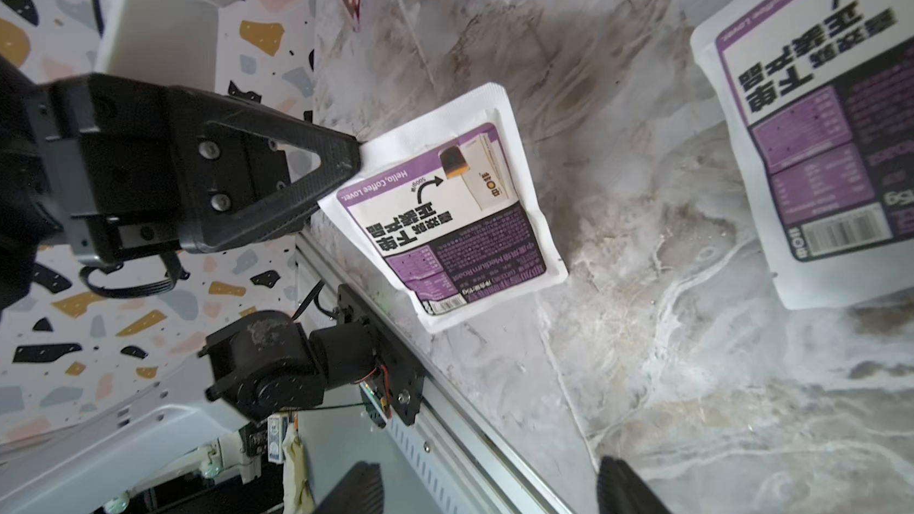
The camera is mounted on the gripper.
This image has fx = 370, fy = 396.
> To reach the floor purple pouch at column 882, row 115, how far do I go left or right, up or down, forward or back? Report lengths in inches.
Move the gripper 4.9 inches to the right, 3.0 inches up and 2.6 inches forward.
